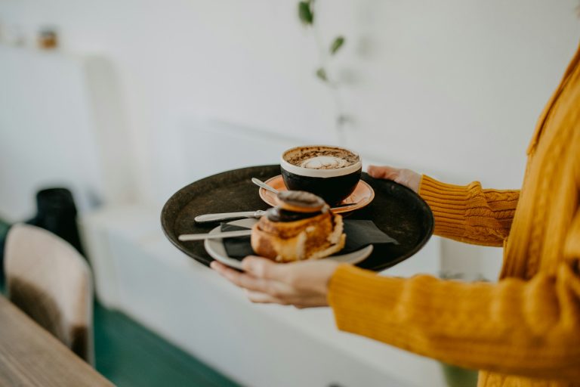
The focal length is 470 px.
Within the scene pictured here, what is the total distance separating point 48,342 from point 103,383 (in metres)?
0.21

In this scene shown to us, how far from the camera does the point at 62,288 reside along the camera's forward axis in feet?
3.71

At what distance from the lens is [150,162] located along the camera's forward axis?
2.28m

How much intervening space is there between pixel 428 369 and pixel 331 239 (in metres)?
0.89

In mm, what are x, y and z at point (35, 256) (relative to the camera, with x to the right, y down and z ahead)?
(-668, 165, 1241)

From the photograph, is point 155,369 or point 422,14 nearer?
point 422,14

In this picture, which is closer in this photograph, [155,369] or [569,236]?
[569,236]

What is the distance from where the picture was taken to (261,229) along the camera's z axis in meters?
0.64

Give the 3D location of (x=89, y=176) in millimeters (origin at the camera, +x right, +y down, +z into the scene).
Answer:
(-1047, -89, 2475)

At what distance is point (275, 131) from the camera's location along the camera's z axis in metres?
1.72

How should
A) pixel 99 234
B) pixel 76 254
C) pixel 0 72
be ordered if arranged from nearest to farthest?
pixel 76 254, pixel 99 234, pixel 0 72

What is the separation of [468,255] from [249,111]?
3.02 feet

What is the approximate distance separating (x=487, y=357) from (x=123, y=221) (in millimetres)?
2005

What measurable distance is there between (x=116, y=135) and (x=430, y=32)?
1656 mm

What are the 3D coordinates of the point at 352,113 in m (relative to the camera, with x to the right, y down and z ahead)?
(0.20, -0.25, 1.49)

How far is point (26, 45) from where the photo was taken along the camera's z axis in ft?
8.49

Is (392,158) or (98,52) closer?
(392,158)

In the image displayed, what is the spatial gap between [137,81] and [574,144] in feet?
6.42

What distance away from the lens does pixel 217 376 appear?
1926 mm

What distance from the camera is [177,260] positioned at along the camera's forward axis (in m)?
1.92

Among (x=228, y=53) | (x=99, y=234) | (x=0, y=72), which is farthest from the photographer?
(x=0, y=72)

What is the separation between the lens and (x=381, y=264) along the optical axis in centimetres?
64

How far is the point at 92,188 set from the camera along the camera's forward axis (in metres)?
2.51
